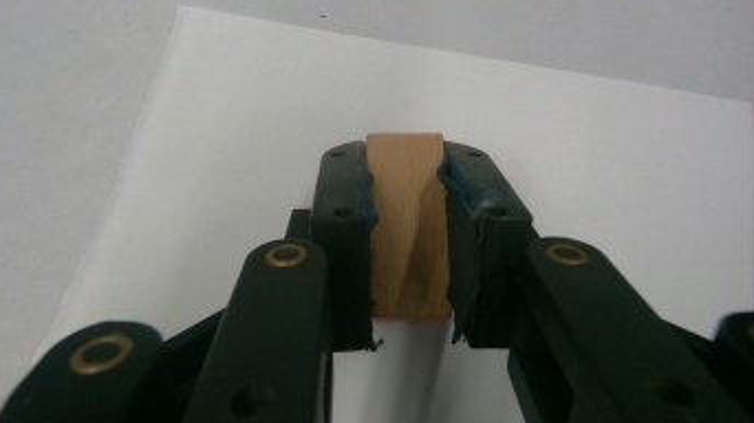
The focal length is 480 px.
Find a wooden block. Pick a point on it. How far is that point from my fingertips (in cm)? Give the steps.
Where the fingertips would meet: pixel (398, 195), depth ≈ 10.8 cm
Wooden block: pixel (404, 155), depth ≈ 10.3 cm
Forward = object depth - fingertip depth = 10.3 - 10.8 = -0.5 cm
Right of the fingertips ≈ 0.1 cm
Down from the fingertips ≈ -0.8 cm
Distance = sqrt(forward^2 + right^2 + down^2) = sqrt((-0.5)^2 + 0.1^2 + (-0.8)^2) = 0.9 cm
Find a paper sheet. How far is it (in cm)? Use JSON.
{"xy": [625, 155], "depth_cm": 11.5}
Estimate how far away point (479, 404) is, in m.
0.103
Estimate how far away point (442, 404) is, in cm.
10.3
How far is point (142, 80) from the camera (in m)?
0.124
